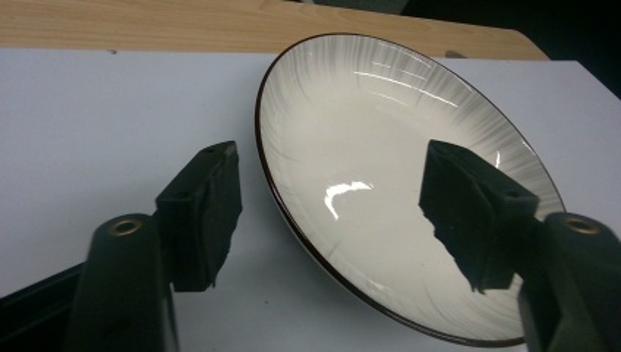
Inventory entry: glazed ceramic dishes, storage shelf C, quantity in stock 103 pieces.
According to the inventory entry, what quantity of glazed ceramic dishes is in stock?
The quantity in stock is 103 pieces.
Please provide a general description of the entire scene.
A shallow, off-white dish with a dark rim and grey streaks rests on a plain, pale surface, with a strip of light wood visible behind it. Two black gripper jaws extend into the foreground, one on each side of the view. Light reflects from the glossy interior of the dish.
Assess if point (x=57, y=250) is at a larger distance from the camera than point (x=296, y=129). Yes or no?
no
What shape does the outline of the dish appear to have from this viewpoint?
A rounded oval.
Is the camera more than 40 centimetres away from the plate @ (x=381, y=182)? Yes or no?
no
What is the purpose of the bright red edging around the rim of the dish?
The edging is dark brown, not bright red.
